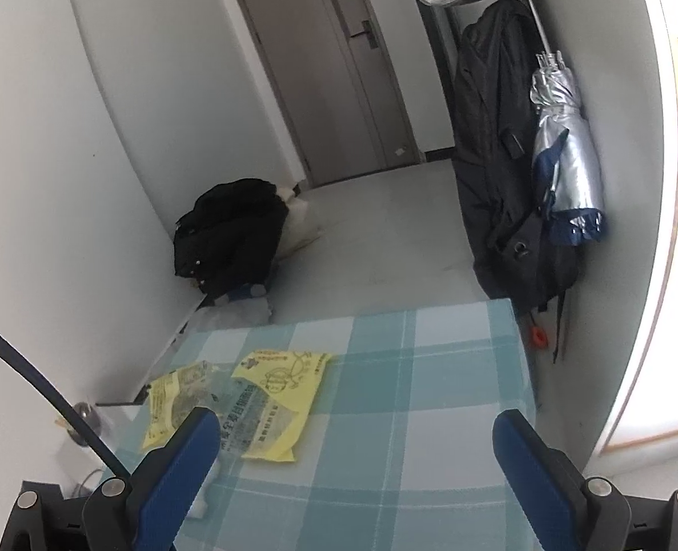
From where the camera stands, is point column 479, row 310 or point column 273, row 214 closer?
A) point column 479, row 310
B) point column 273, row 214
=> A)
how far apart point column 218, row 126 and point column 311, row 315
A) 1.3 m
B) 0.9 m
=> A)
Between point column 213, row 430 and point column 171, row 72, which is nearer the lens?
A) point column 171, row 72
B) point column 213, row 430
=> B)
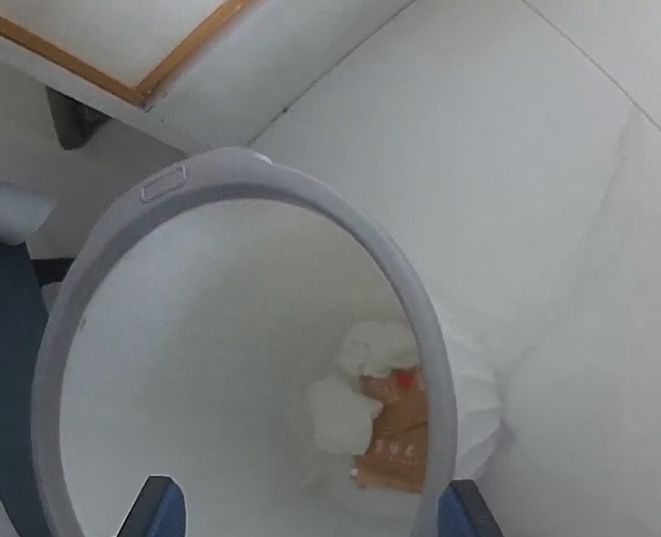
From where the camera stands, is point column 38, row 315 or point column 126, row 223 closer?
A) point column 126, row 223
B) point column 38, row 315
=> A)
how far apart point column 499, row 371 and point column 601, row 111
Answer in meters.
=> 0.2 m
Between point column 60, row 139 and point column 22, row 404, which is nearer the lens?
A) point column 22, row 404
B) point column 60, row 139
=> A)
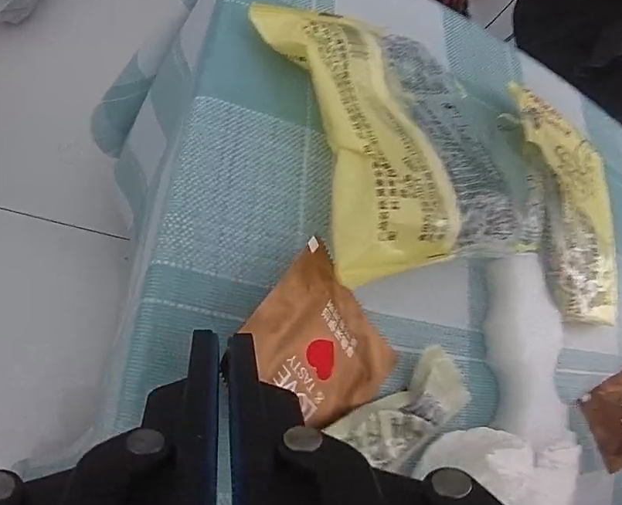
From where the camera stands, is point column 103, row 181 or point column 219, row 242 closer?
A) point column 103, row 181
B) point column 219, row 242
=> B)
how far apart point column 586, row 309 and point column 60, row 326
A) 1.5 m
B) 0.5 m
C) 0.9 m
D) 0.3 m
=> B)
Between point column 586, row 309 and point column 124, row 350, which is nearer the lens?
A) point column 586, row 309
B) point column 124, row 350
=> B)
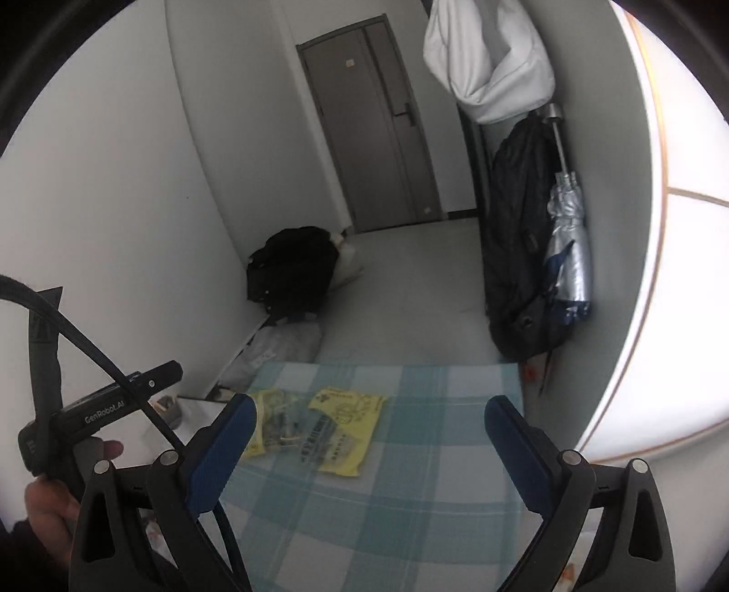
From where the camera stands, is point column 424, row 327 or point column 331, row 445 closer?
A) point column 331, row 445
B) point column 424, row 327
=> A)
how far apart point column 451, row 179 and point column 331, row 445
A) 2.3 m
B) 1.5 m
=> A)
Between point column 300, row 435 and point column 284, row 267, which is nearer the lens?
A) point column 300, row 435
B) point column 284, row 267
=> A)
